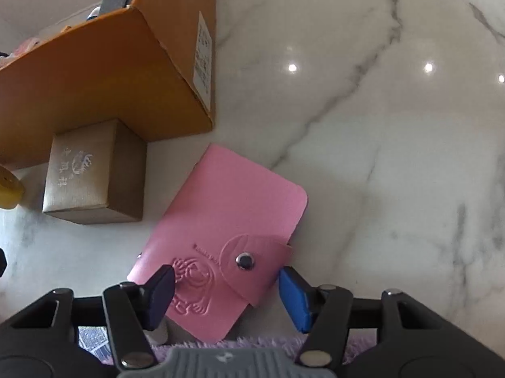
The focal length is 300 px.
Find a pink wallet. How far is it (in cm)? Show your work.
Location: (224, 243)
Edge pixels: (172, 321), (270, 170)
Apparent size = sqrt((270 - 172)**2 + (321 - 170)**2) = 180 px
True size ~ 10.2 cm
Distance = focal length * true size / apparent size = 300 * 10.2 / 180 = 17.0 cm
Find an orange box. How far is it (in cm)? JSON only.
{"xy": [91, 86], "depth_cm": 14.3}
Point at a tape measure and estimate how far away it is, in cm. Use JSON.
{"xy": [0, 184], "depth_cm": 20.7}
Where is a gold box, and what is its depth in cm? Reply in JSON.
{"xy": [93, 174], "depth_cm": 16.9}
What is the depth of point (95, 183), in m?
0.168
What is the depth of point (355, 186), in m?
0.176
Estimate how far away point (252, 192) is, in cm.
16.8
